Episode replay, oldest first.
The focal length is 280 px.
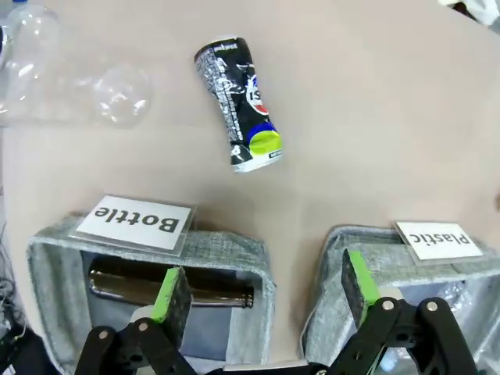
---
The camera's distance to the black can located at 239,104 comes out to 252 mm.
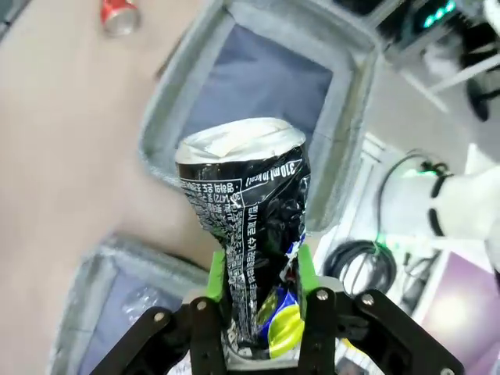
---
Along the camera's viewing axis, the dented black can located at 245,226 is 108 mm out.
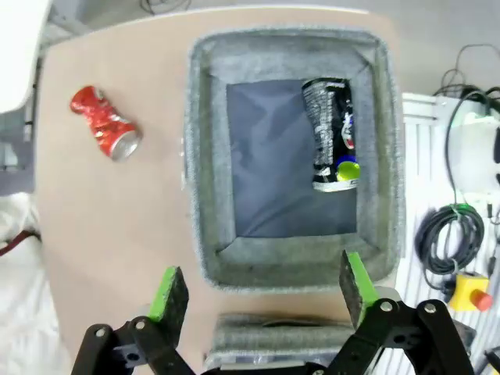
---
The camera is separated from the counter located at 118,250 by 400 mm.
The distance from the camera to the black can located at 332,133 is 304 mm.
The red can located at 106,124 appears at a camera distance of 348 mm.
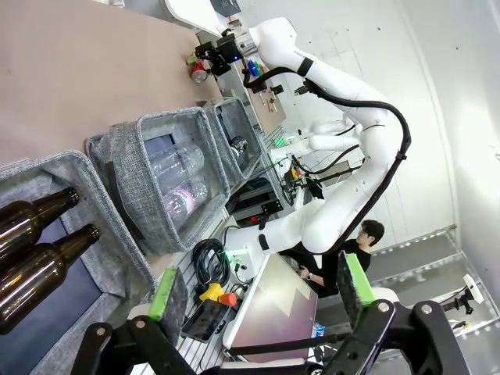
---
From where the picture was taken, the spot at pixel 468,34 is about 1706 mm away.
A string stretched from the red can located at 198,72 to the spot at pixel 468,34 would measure 2529 mm.
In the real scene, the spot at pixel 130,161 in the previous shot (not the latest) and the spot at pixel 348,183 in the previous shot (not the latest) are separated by 297 mm, point to point.
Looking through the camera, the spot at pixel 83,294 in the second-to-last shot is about 415 mm away.
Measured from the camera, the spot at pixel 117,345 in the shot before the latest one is 86 mm away.
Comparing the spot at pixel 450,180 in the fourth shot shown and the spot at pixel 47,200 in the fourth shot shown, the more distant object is the spot at pixel 450,180 in the fourth shot shown.
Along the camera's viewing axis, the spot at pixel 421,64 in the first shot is 293 mm out.
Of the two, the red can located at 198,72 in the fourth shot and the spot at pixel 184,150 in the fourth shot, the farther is the red can located at 198,72 in the fourth shot.
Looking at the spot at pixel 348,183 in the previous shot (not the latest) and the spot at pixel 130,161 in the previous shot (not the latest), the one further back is the spot at pixel 130,161 in the previous shot (not the latest).
